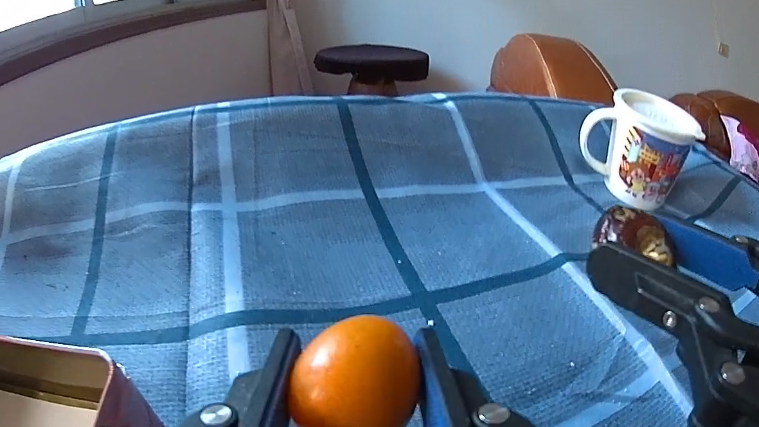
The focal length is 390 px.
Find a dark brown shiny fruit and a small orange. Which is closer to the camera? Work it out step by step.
Dark brown shiny fruit: pixel (632, 227), depth ≈ 11.5 cm
Small orange: pixel (353, 388), depth ≈ 8.7 cm
Depths: 8.7 < 11.5
Closer to the camera: small orange
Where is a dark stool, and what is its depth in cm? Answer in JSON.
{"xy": [375, 65], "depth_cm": 179.4}
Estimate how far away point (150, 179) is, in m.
0.27
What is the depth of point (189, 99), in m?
1.53
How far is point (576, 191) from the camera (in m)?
0.33
